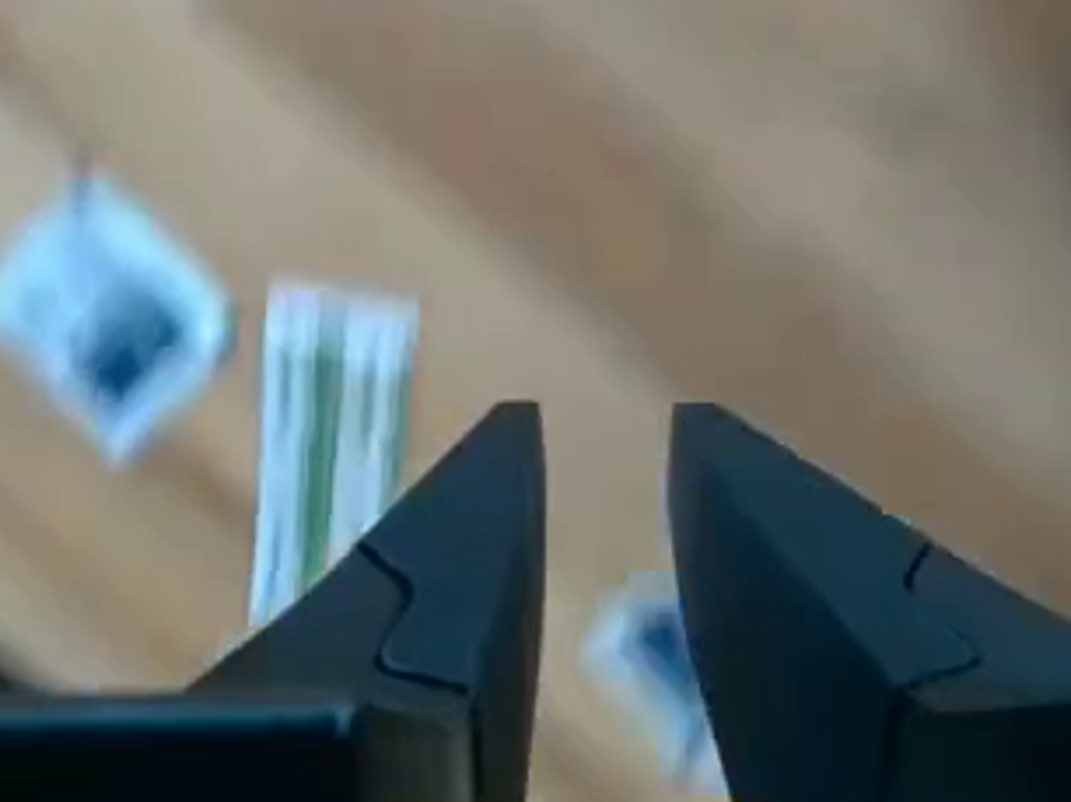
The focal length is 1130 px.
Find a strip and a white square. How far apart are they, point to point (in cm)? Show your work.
Strip: at (309, 443), depth ≈ 28.3 cm
White square: at (110, 313), depth ≈ 27.9 cm
Offset across the image ≈ 5.9 cm
Depth offset = 28.3 − 27.9 = 0.4 cm
Straight-line distance = √(offset across the image² + depth offset²) = √(5.9² + 0.4²) = 5.9 cm
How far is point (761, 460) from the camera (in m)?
0.089
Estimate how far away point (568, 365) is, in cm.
26.3
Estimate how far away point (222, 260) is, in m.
0.269
